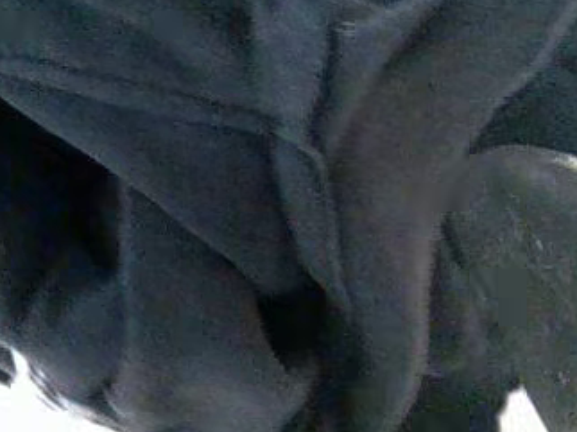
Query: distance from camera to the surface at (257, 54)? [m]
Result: About 0.096 meters from the camera.
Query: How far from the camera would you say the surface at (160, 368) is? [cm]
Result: Somewhere near 12.2 centimeters.
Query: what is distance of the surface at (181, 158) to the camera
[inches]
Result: Estimated at 4.2 inches.
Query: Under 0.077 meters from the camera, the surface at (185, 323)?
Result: No.
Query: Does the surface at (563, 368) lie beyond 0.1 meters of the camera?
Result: No.
